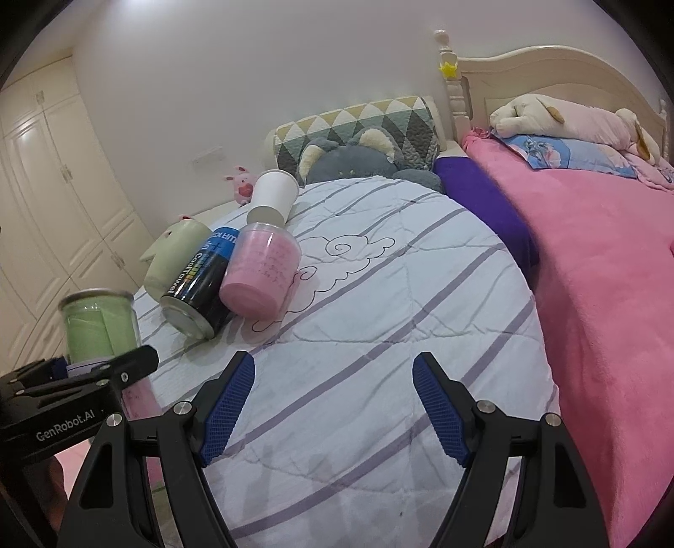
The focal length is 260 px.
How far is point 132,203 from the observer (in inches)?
60.28

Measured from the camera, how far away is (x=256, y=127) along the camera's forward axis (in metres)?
1.06

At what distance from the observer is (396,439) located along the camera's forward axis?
0.12 metres

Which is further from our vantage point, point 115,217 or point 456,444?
point 115,217

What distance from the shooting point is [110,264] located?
1370 millimetres

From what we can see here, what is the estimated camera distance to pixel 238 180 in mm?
867

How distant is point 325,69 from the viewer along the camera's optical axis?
32.02 inches

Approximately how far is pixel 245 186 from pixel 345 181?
0.61 meters

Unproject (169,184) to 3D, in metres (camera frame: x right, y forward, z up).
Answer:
(-1.082, 1.380, 0.691)

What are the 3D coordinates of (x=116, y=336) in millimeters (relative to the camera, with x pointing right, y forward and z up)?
(-134, 118, -29)

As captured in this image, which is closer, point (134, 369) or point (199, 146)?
point (134, 369)

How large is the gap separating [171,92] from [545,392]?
172.4 cm

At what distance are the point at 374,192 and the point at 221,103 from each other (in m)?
1.19

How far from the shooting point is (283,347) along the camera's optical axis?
195 mm

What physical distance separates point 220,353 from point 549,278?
1.797 ft

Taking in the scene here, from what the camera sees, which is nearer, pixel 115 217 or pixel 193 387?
pixel 193 387

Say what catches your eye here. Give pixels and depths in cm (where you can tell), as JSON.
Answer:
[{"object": "quilt", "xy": [400, 337], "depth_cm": 17.0}, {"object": "pink blanket", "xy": [597, 295]}]

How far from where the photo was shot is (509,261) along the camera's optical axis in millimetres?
188
